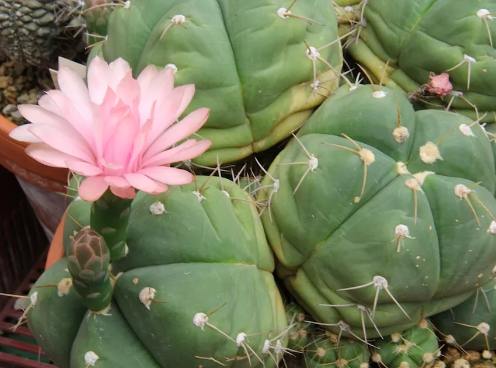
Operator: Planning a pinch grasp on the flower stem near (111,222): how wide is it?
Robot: 1.3 centimeters
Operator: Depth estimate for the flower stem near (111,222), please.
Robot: 24.1 centimeters
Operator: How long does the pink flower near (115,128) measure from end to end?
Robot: 5.9 centimeters
